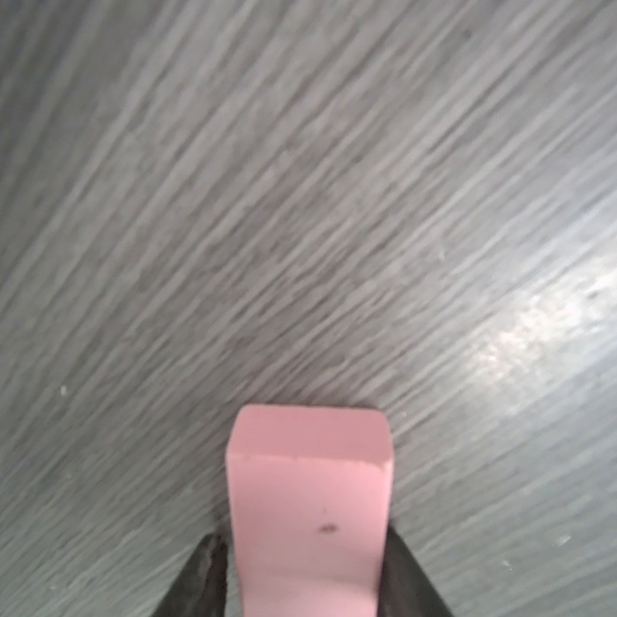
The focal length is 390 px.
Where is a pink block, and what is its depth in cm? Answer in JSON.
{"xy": [308, 458], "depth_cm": 6.8}
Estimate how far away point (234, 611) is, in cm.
10.7
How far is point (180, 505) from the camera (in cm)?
9.2
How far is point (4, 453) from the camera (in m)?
0.09
